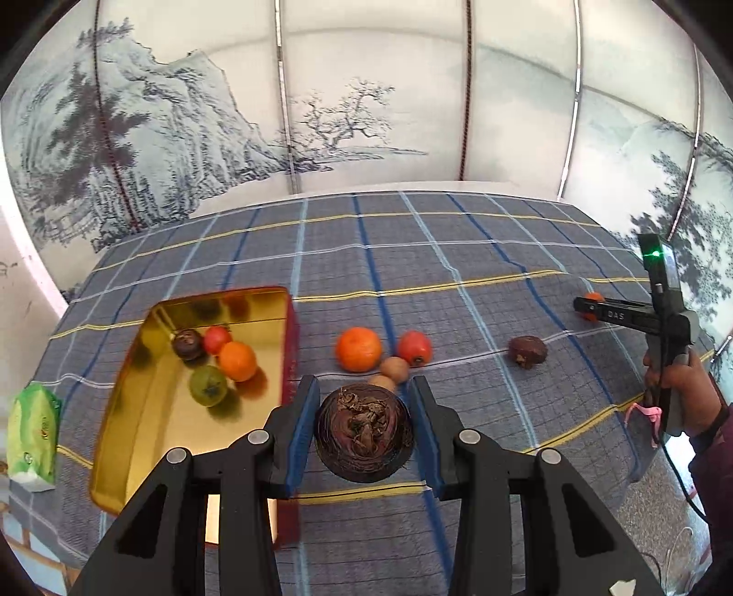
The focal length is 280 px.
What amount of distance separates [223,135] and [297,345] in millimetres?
622

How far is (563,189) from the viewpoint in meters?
0.838

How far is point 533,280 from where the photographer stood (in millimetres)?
349

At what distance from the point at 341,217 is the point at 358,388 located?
434 millimetres

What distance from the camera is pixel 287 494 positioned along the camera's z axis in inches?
2.41

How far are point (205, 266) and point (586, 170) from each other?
1.224 m

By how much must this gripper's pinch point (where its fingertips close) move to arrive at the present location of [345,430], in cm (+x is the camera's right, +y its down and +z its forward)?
(-0.6, 0.7, -3.7)

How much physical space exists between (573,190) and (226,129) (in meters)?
1.197

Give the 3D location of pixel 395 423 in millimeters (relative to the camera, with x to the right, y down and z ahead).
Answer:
(11, 41, 97)

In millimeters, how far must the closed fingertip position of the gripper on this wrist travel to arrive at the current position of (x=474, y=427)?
137

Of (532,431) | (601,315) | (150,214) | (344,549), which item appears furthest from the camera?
(150,214)

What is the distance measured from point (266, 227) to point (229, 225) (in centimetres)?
9.6

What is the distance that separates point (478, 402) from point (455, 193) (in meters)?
0.519

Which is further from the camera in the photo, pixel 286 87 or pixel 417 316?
pixel 286 87

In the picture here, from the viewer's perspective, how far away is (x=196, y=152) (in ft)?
1.789

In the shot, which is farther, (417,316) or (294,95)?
(294,95)

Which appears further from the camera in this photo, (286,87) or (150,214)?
(150,214)

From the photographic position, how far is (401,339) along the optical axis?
10.14 inches

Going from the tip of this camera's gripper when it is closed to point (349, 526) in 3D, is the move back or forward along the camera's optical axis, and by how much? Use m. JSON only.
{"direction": "forward", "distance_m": 0.027}

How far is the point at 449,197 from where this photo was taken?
1.862 feet

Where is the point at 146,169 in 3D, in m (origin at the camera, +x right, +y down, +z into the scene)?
(-0.579, -0.376, 0.509)

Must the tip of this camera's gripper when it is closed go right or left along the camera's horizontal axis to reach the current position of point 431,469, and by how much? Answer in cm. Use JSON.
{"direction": "right", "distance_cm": 1.9}

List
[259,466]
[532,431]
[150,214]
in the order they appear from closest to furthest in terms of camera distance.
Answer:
[259,466], [532,431], [150,214]

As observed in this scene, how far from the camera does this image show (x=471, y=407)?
22.5 cm

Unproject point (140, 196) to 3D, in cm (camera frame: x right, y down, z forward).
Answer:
(-62.1, -31.9, 54.8)

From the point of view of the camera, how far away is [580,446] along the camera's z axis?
179mm

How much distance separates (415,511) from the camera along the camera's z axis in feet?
0.534
